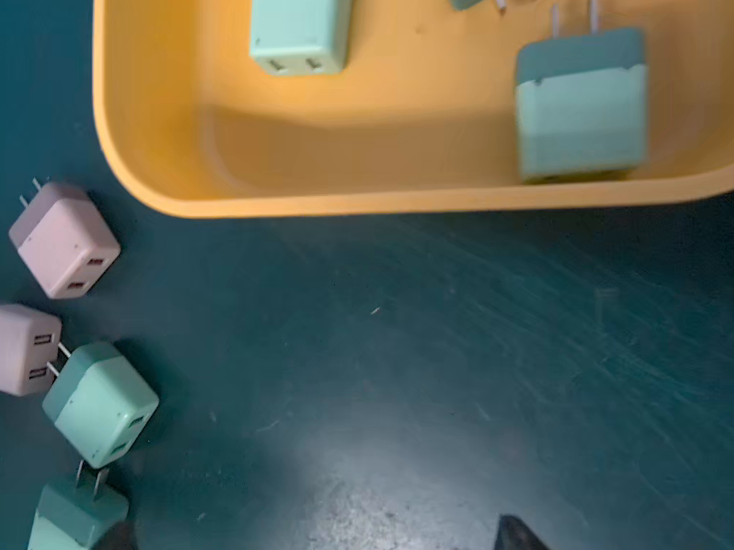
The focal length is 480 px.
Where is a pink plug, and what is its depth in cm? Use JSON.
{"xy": [63, 237], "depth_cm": 25.1}
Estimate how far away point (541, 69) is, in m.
0.18
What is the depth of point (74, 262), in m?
0.25
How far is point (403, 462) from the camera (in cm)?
21.5
